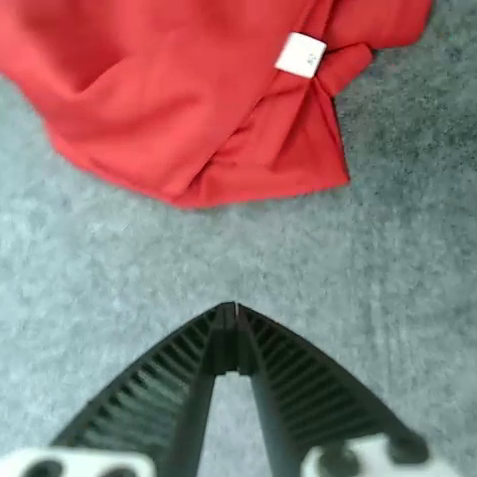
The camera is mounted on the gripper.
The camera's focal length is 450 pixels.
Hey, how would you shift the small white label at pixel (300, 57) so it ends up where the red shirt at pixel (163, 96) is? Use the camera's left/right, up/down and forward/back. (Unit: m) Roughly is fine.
left: 0.06, down: 0.01, forward: 0.00
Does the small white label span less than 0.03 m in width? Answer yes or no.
Yes.
